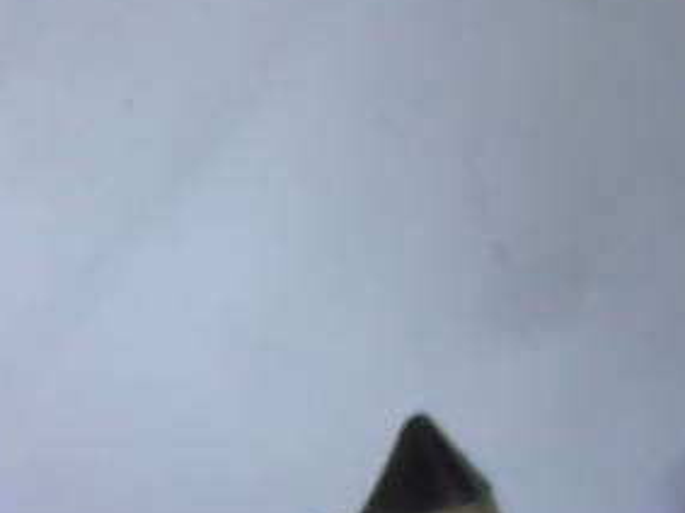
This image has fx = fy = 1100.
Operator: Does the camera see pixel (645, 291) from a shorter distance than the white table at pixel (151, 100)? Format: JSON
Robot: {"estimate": true}
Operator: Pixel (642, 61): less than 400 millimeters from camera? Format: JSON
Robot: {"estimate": true}
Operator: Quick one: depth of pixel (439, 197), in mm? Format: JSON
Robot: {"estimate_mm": 156}
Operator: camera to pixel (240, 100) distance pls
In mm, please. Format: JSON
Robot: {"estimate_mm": 167}
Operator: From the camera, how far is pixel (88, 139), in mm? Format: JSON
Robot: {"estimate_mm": 175}
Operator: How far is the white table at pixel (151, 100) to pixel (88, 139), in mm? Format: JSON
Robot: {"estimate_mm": 12}
